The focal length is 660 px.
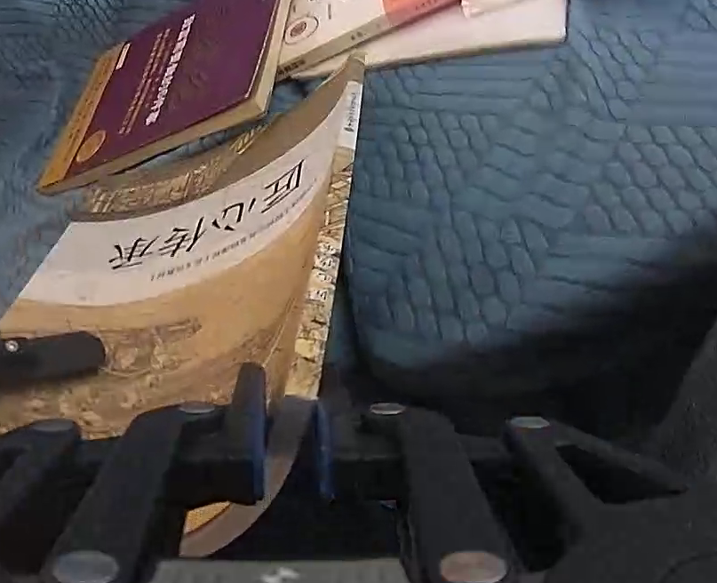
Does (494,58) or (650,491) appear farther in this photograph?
(494,58)

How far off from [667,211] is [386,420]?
0.573 feet

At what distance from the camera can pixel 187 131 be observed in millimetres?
369

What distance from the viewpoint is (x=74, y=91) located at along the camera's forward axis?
49.5 cm

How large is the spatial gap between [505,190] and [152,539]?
225 millimetres

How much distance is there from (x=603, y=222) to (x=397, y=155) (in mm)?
107

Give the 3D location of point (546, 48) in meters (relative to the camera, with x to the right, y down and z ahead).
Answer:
(0.093, -0.114, 0.294)

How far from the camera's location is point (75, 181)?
0.426 metres

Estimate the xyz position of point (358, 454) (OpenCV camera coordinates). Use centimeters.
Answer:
(0.0, 2.4, 9.4)

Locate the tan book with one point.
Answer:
(183, 285)

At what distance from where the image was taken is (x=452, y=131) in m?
0.294

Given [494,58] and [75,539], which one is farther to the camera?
[494,58]

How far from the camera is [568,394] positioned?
23.1cm

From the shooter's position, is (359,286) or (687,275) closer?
(687,275)

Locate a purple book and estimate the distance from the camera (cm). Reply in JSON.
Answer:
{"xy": [174, 81], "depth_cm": 40.4}

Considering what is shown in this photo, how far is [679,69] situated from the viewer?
0.833ft

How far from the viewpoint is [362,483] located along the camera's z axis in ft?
0.308

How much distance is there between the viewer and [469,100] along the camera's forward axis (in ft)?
0.984

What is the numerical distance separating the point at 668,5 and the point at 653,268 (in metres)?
0.146
